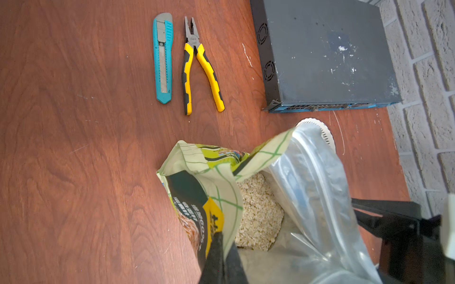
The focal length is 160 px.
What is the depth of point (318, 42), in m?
0.377
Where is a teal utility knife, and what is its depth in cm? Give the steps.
Pixel: (163, 28)
Edge pixels: (154, 58), (171, 58)
Apparent span = 171 - 154 = 17 px
True span ≈ 2.9 cm
Distance = focal length × true span / apparent span = 160 × 2.9 / 17 = 27.3 cm
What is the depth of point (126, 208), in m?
0.243
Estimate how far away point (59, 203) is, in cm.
21.7
